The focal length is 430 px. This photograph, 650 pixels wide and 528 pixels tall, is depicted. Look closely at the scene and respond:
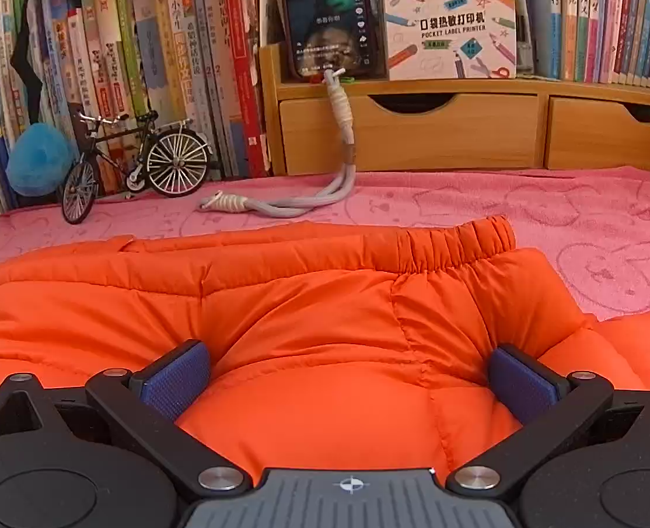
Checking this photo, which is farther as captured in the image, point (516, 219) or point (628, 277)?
point (516, 219)

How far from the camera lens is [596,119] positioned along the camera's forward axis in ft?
1.065

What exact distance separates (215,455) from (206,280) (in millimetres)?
88

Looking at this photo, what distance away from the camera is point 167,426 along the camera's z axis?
71mm

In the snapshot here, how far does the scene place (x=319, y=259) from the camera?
147mm

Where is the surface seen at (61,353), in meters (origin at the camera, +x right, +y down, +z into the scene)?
(-0.088, 0.030, 0.125)

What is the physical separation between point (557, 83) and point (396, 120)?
0.152m

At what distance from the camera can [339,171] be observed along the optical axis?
37.2cm

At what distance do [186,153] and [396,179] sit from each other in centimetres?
20.3

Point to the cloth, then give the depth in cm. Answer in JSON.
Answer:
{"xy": [633, 265], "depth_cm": 23.2}

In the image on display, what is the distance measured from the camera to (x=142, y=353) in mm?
136

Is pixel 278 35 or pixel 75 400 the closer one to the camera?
pixel 75 400

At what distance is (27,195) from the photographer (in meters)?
0.378

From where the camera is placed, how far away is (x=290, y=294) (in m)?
0.140

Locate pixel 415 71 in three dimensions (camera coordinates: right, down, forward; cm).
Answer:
(7.3, -15.8, 32.9)

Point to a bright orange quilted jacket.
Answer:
[317,311]

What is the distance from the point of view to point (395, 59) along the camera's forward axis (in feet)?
1.065

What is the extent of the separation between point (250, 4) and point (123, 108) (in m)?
0.170

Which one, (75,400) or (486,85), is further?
(486,85)
